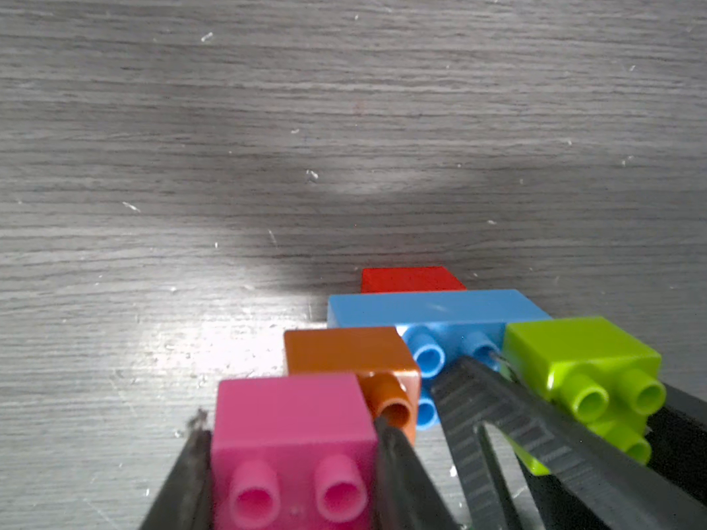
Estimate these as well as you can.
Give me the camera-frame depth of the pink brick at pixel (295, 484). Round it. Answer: I'd estimate 8 cm.
